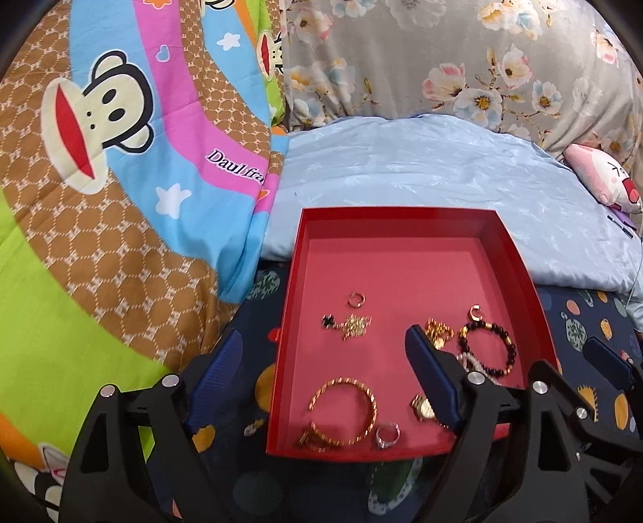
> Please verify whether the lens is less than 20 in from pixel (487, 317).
yes
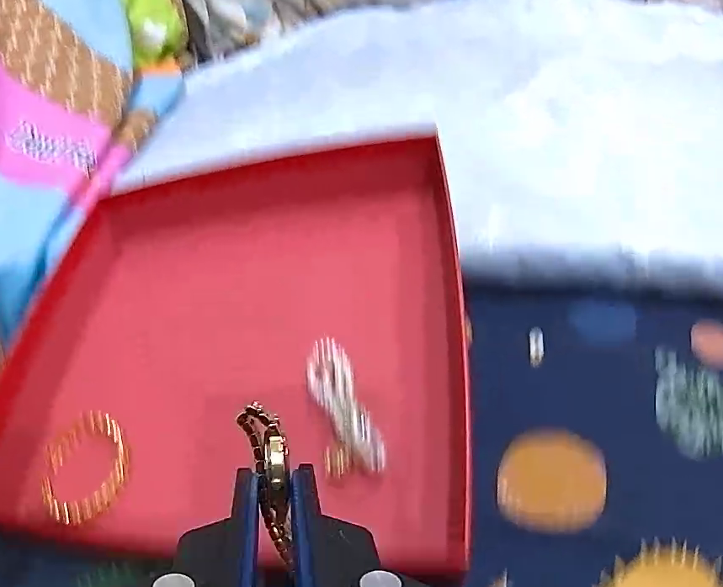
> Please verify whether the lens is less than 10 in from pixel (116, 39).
no
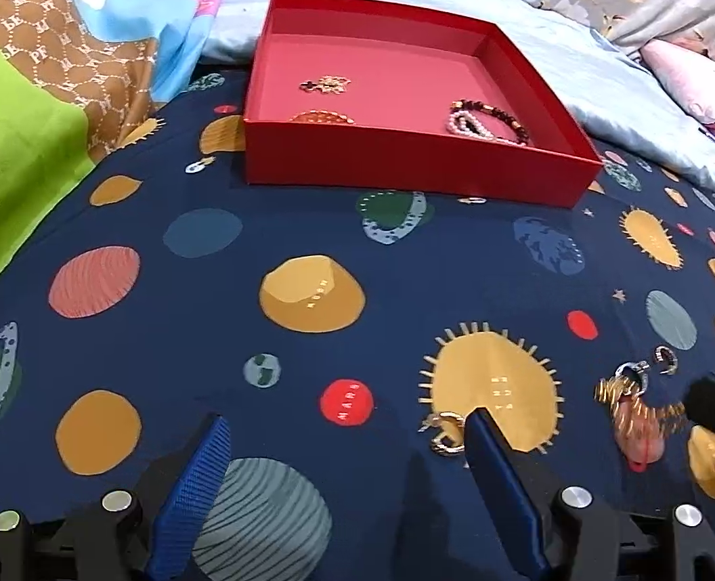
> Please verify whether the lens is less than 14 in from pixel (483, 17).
no
